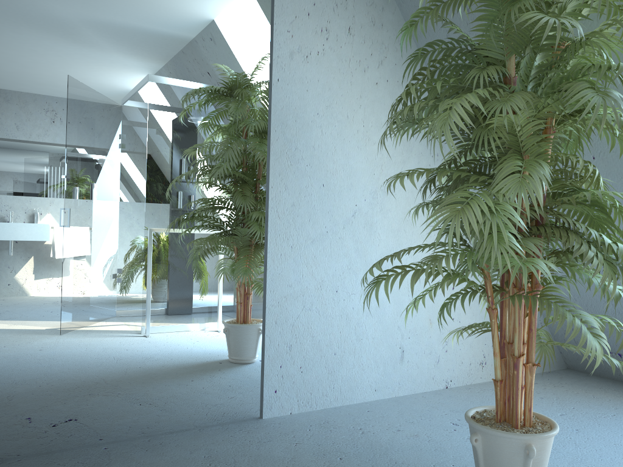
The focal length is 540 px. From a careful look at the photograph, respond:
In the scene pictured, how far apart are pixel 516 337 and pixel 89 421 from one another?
159 centimetres

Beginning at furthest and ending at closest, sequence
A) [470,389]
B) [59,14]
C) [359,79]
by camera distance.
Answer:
[470,389] > [359,79] > [59,14]

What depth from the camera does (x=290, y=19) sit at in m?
2.49

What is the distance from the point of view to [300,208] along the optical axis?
8.29ft

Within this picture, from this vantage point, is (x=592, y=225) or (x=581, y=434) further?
(x=581, y=434)

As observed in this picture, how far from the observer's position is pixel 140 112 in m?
2.16

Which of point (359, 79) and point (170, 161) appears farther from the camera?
point (359, 79)

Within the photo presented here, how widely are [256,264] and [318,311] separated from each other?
40 cm

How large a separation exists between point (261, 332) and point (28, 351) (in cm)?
94

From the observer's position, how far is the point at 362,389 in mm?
2721

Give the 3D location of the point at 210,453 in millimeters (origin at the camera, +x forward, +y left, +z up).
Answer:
(2034, 380, -831)

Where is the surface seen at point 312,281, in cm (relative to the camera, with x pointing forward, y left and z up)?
(256, 0, -23)

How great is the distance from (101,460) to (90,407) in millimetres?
215

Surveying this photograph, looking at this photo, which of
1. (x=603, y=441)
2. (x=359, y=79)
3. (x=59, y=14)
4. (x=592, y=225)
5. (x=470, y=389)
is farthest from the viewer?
(x=470, y=389)

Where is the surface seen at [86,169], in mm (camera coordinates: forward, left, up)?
(2061, 859, 245)

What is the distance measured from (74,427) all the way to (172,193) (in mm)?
977

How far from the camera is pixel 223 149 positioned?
2.35 m

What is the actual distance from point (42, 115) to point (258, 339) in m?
1.26

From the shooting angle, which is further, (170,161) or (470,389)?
(470,389)

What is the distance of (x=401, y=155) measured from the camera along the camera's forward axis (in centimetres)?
284

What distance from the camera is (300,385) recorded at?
2535 mm

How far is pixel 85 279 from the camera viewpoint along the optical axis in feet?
6.77

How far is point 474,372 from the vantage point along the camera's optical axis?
3.14m
